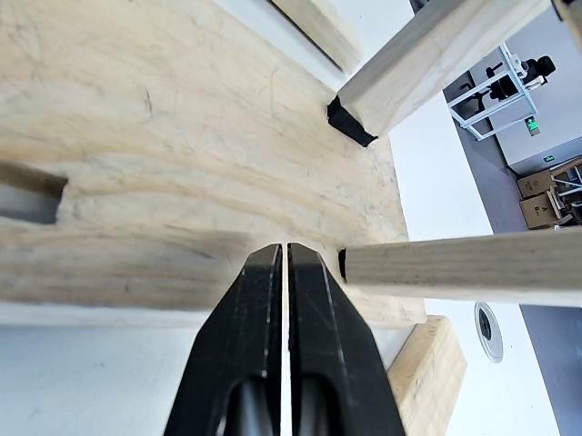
1. Looking at this photo, would you say the white table at [92, 381] is nearer to the camera than the spot at pixel [385, 272]? True or false?
true
2. Looking at this photo, would you say the spot at pixel [323, 149] is nearer to the camera than the seat board at [136, 108]? True or false?
false
